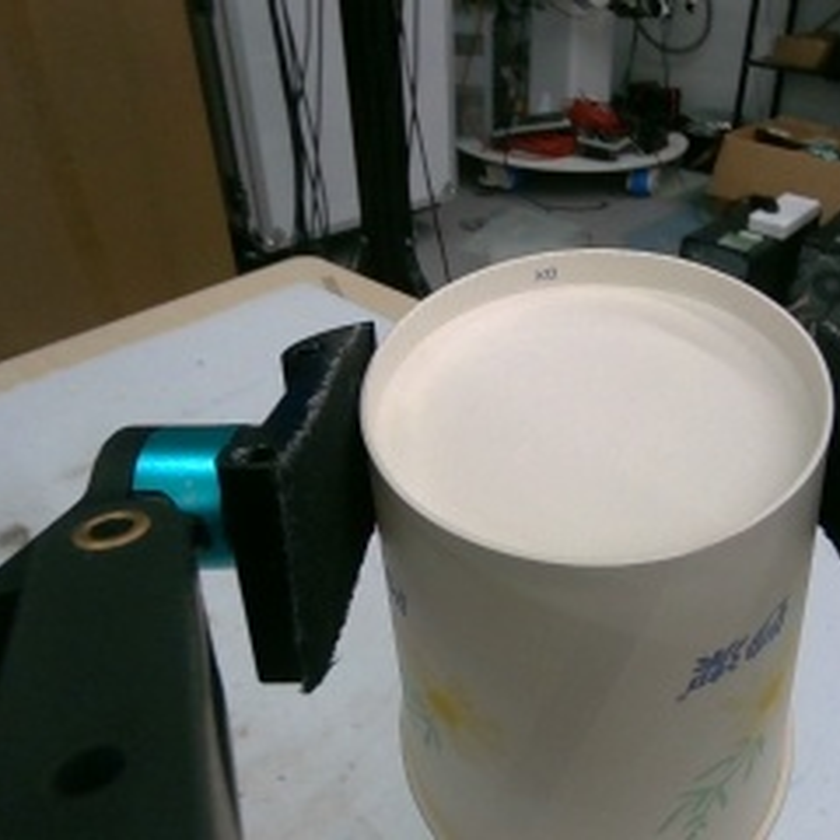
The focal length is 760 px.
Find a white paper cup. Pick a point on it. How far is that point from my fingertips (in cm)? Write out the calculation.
Where the fingertips would meet: at (591, 463), depth ≈ 11.2 cm
White paper cup: at (596, 397), depth ≈ 9.1 cm
Forward = object depth - fingertip depth = 9.1 - 11.2 = -2.1 cm
Right of the fingertips ≈ -0.1 cm
Down from the fingertips ≈ -0.9 cm
Total distance = sqrt(forward^2 + right^2 + down^2) = sqrt((-2.1)^2 + (-0.1)^2 + (-0.9)^2) = 2.3 cm
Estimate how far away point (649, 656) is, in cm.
8.0
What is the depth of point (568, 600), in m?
0.075
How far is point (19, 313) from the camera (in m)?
1.767
